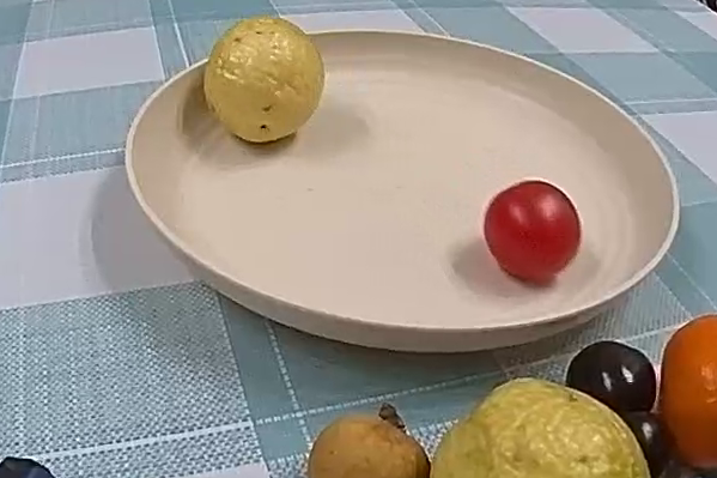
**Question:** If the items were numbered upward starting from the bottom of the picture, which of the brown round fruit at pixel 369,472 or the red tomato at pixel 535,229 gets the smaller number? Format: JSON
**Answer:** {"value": "the brown round fruit"}

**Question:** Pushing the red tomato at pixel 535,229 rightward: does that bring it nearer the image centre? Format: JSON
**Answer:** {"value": "no"}

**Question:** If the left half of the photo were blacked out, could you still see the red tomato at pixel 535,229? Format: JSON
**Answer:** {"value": "yes"}

